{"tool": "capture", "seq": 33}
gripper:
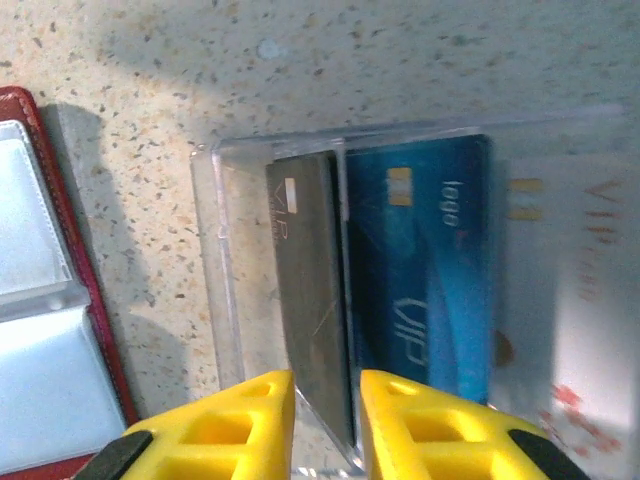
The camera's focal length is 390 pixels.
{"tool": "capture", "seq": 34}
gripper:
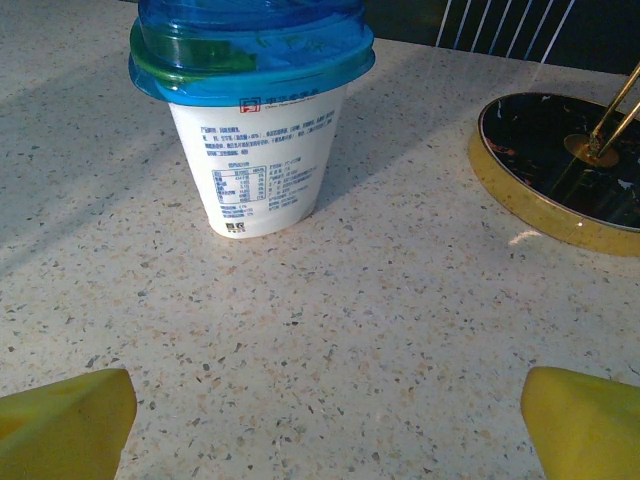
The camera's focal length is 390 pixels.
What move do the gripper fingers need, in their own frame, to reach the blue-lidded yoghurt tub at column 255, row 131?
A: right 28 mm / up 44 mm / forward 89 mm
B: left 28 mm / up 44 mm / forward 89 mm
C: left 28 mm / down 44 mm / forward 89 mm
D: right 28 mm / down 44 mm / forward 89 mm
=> B
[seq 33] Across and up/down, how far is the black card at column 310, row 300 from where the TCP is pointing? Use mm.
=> Left 5 mm / up 5 mm
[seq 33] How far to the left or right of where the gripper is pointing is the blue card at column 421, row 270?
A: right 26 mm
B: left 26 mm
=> A
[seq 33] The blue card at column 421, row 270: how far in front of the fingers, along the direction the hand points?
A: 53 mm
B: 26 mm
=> B
